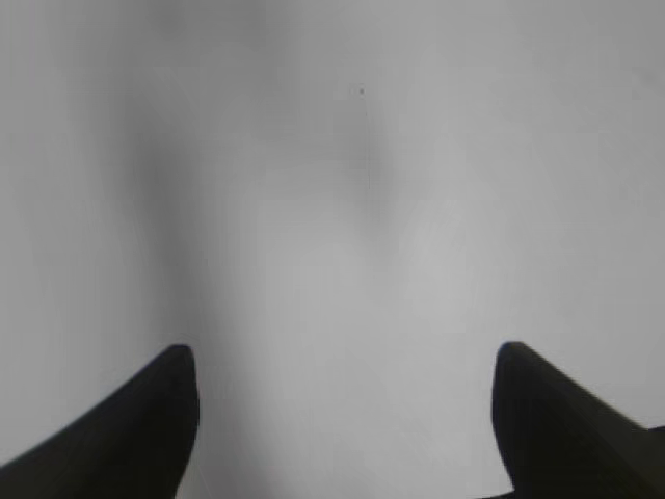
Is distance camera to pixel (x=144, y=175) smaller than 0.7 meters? Yes
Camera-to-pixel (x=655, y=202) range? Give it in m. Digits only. 0.277
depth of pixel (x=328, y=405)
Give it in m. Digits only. 0.309
